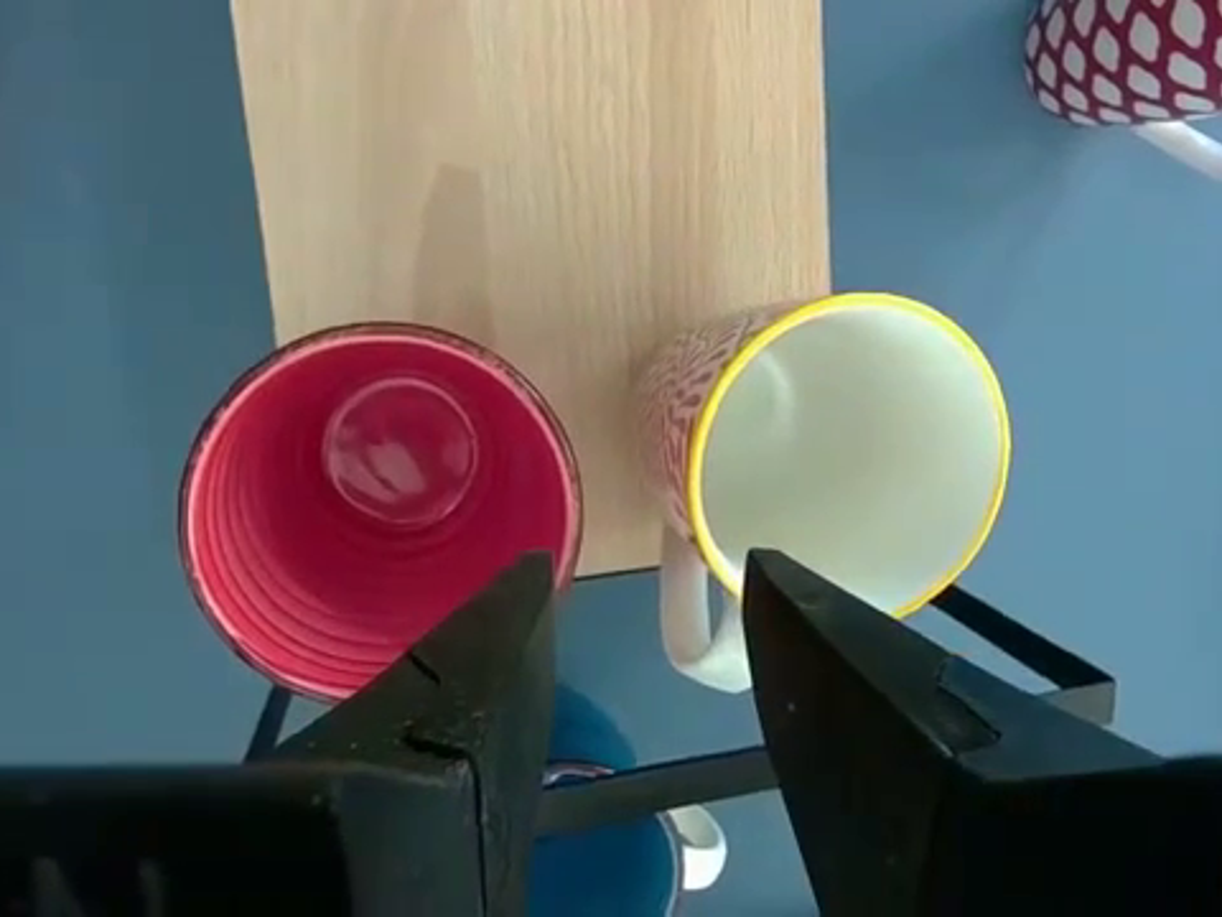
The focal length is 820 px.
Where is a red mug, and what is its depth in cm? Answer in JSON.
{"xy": [380, 510], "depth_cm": 27.1}
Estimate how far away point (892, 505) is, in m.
0.227
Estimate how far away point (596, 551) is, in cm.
30.0
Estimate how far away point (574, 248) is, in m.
0.281
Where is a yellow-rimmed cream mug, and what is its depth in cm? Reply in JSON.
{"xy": [851, 459], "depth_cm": 23.9}
